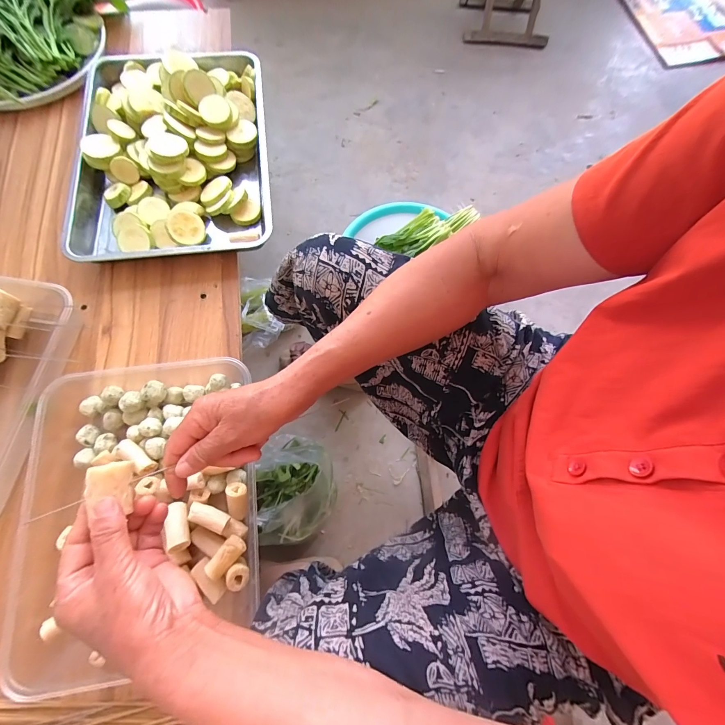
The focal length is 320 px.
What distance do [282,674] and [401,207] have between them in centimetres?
87.1

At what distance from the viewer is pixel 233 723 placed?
0.200m

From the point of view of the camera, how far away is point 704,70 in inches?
48.61

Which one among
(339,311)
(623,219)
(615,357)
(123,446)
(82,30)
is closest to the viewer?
(623,219)

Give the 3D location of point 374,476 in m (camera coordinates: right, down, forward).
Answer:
(0.027, 0.265, 0.749)

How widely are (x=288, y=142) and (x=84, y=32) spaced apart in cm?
49.2

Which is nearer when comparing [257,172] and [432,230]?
[257,172]

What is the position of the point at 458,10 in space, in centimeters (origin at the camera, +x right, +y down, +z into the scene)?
(36.7, -135.0, 123.8)

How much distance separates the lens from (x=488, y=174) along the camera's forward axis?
1.026m

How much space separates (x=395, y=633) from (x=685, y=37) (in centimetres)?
227.5

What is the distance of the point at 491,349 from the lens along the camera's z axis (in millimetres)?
369

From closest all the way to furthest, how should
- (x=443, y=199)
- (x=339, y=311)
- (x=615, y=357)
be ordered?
(x=615, y=357) < (x=339, y=311) < (x=443, y=199)

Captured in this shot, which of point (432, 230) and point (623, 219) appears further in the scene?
point (432, 230)

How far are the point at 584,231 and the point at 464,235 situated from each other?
0.102 metres

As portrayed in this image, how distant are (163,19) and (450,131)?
0.832m

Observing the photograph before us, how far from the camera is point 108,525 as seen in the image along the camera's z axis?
0.798ft

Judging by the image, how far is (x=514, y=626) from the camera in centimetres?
29.6

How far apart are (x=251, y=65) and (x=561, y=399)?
827mm

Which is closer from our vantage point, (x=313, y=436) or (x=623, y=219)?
(x=623, y=219)

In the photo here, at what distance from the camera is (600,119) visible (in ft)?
3.735

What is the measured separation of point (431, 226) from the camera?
0.741m

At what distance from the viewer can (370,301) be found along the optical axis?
0.312 metres

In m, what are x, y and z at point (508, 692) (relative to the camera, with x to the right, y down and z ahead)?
(0.123, 0.279, 0.273)
